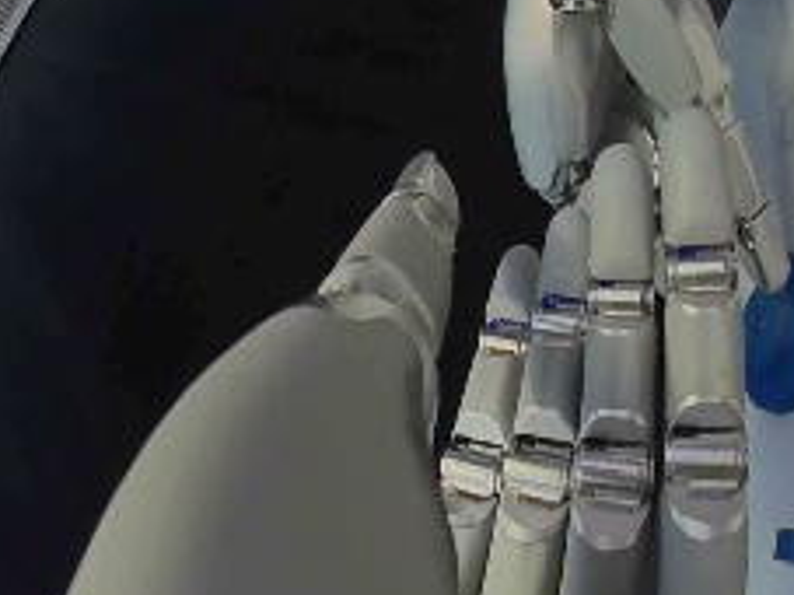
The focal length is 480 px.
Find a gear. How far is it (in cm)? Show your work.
Pixel: (785, 327)
Edges: (788, 281), (788, 411)
Apparent size = 411 - 281 = 130 px
Actual size: about 4.8 cm
Distance = focal length * actual size / apparent size = 480 * 4.8 / 130 = 17.7 cm
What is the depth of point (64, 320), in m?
0.726
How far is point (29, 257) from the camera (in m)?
0.782
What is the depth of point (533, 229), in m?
0.597
